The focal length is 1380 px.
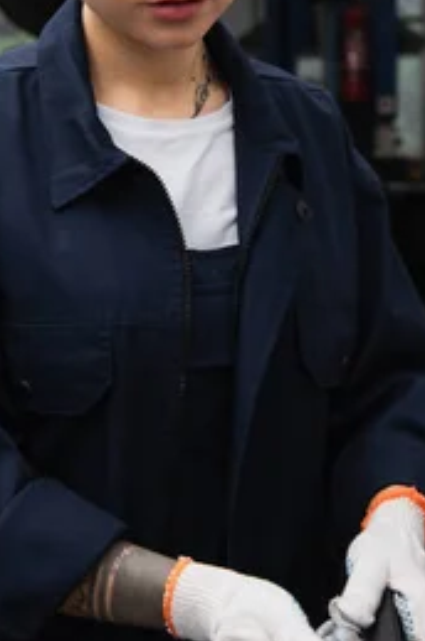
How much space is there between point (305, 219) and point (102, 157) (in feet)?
0.61

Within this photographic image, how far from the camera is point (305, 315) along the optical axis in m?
1.13

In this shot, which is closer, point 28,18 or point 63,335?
point 63,335

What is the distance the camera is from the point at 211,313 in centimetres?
110

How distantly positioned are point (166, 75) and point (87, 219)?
151 mm

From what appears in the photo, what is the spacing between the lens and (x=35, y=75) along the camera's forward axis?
1.12 meters

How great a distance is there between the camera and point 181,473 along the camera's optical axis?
1131 mm

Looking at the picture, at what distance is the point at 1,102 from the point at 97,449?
285 mm

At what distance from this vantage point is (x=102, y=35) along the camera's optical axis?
1130 millimetres

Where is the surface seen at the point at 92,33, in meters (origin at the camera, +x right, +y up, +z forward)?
(-0.10, 0.24, 1.14)

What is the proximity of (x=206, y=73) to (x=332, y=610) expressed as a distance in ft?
1.53

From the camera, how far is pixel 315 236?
1157 millimetres

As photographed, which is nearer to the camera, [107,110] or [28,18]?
[107,110]

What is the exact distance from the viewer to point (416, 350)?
124cm

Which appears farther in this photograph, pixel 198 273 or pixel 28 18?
pixel 28 18

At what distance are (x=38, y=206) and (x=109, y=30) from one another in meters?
0.17

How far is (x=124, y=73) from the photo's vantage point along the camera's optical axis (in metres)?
1.13

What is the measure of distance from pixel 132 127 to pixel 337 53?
5.29 metres

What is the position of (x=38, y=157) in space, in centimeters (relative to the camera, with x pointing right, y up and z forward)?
(-14, 13, 108)

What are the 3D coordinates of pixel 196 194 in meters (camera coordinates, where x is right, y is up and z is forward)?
(-0.01, 0.10, 1.13)

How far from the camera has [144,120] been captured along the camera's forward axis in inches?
44.6
